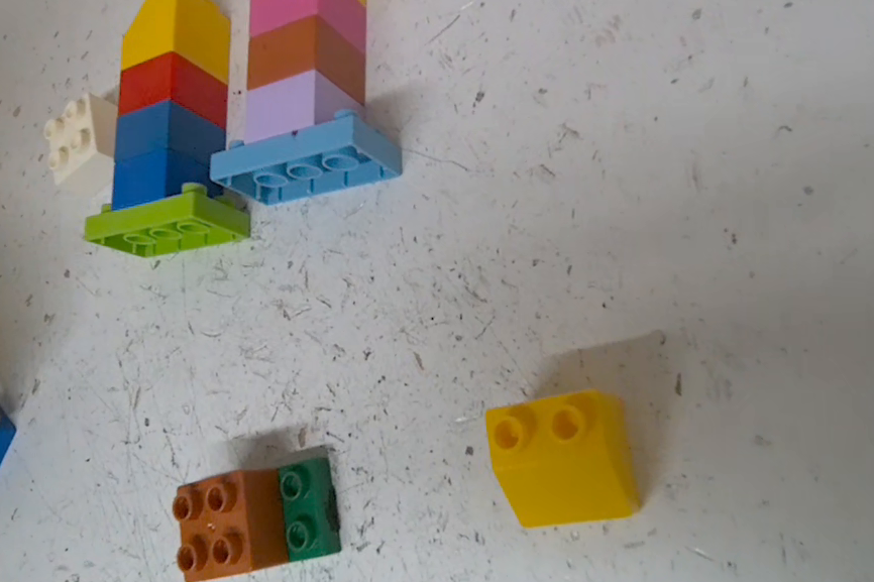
| the orange brick at pixel [230, 522] width estimate | 3.6 centimeters |
| closer to camera (the orange brick at pixel [230, 522] vs the yellow brick at pixel [559, 443]) | the yellow brick |
